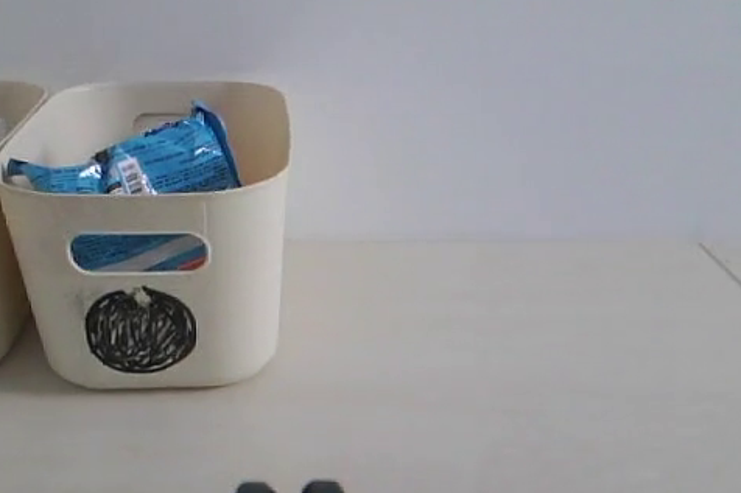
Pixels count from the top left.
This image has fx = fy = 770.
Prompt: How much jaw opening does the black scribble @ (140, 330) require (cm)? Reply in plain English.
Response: Maybe 6.6 cm.

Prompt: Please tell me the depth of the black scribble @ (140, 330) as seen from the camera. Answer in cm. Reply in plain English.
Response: Approximately 46.8 cm.

